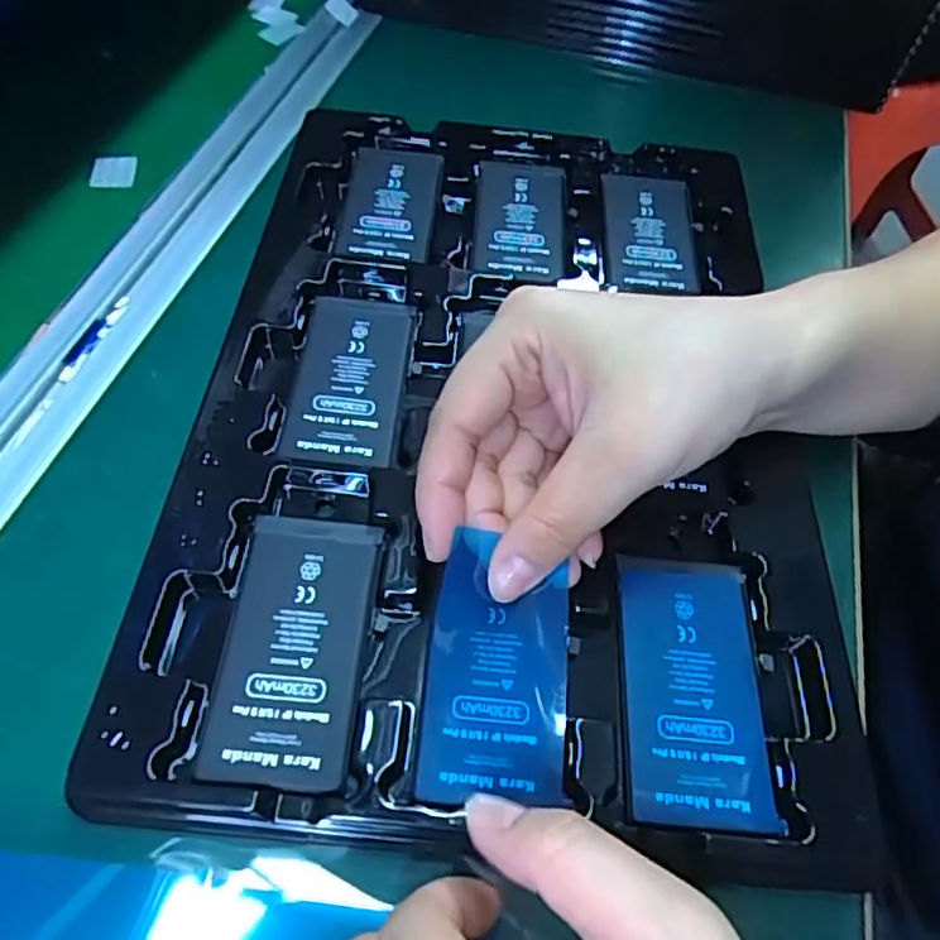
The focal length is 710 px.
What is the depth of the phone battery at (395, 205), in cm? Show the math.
Opposite edges: (399, 150), (379, 259)
True size ~ 5.3 cm
Size in pixels = sqrt((399 - 379)**2 + (259 - 150)**2) = 111 px
Distance = focal length * true size / size in pixels = 710 * 5.3 / 111 = 33.9 cm
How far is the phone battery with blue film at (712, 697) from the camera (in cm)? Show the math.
Opposite edges: (696, 562), (708, 831)
True size ~ 8.6 cm
Size in pixels = sqrt((708 - 696)**2 + (831 - 562)**2) = 269 px
Distance = focal length * true size / size in pixels = 710 * 8.6 / 269 = 22.7 cm
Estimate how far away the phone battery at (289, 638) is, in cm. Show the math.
Opposite edges: (310, 520), (267, 788)
True size ~ 8.5 cm
Size in pixels = sqrt((310 - 267)**2 + (788 - 520)**2) = 271 px
Distance = focal length * true size / size in pixels = 710 * 8.5 / 271 = 22.3 cm
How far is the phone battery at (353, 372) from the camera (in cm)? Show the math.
Opposite edges: (362, 300), (332, 462)
True size ~ 6.5 cm
Size in pixels = sqrt((362 - 332)**2 + (462 - 300)**2) = 165 px
Distance = focal length * true size / size in pixels = 710 * 6.5 / 165 = 28.0 cm
